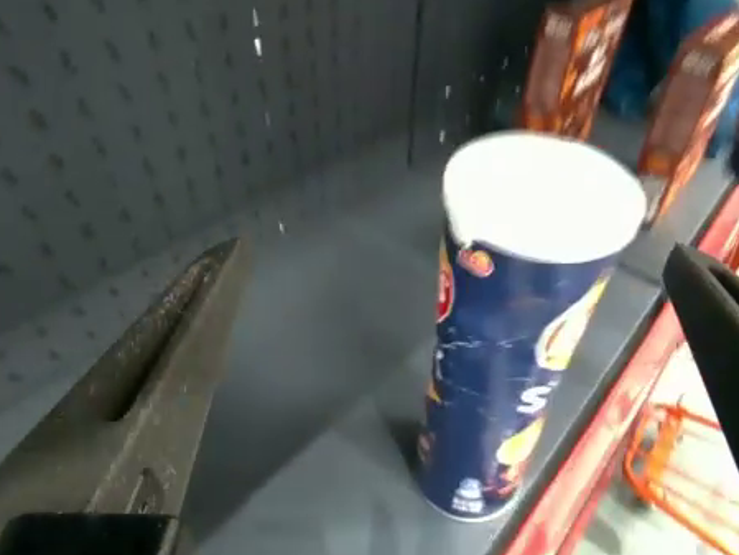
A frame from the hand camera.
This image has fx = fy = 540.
real distance pixel [520, 249] to pixel [269, 206]: 33cm
pixel [269, 206] camera distance: 46cm
deeper of pixel [134, 435] and pixel [655, 356]: pixel [655, 356]
real distance pixel [377, 438] to pixel [134, 435]: 26cm
pixel [283, 280] camera range: 43cm
pixel [112, 139] depth: 33cm
pixel [377, 438] distance to camera: 33cm
pixel [520, 249] camera range: 16cm
